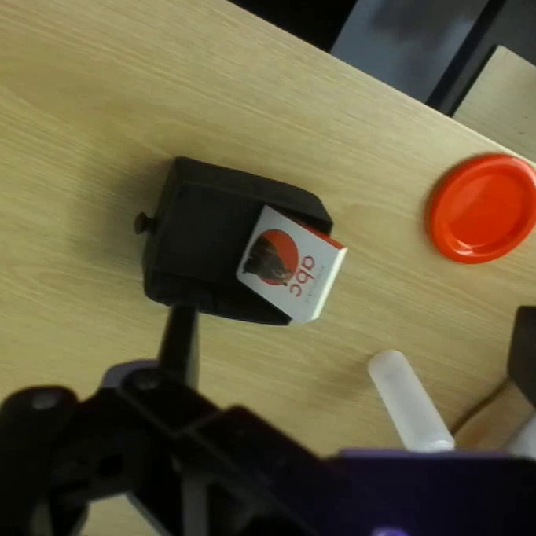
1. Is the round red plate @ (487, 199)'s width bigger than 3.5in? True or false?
True
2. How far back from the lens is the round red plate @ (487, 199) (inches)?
Approximately 26.3in
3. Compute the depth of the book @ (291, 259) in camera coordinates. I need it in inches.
Approximately 23.7in
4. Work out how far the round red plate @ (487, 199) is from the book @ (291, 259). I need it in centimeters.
Approximately 25.1cm
